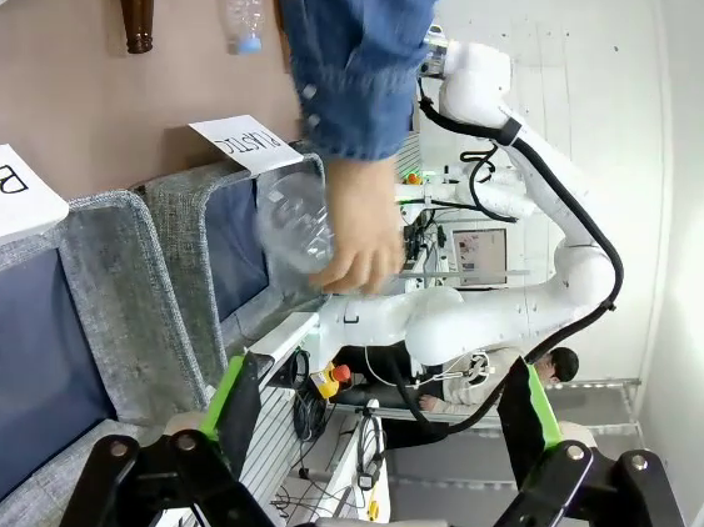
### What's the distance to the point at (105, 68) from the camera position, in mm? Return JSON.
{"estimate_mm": 385}

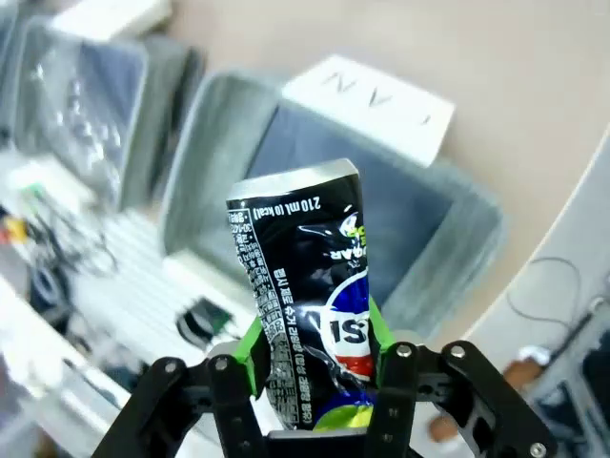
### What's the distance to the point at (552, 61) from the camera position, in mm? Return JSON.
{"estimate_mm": 233}

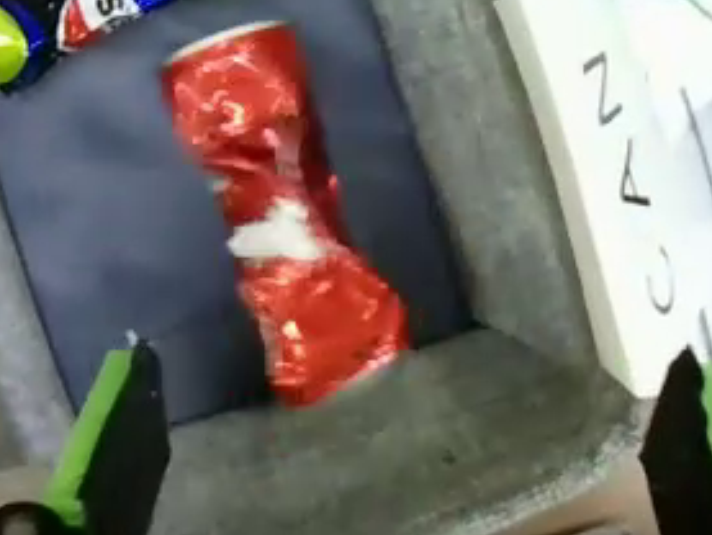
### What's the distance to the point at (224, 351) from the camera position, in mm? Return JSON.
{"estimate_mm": 345}

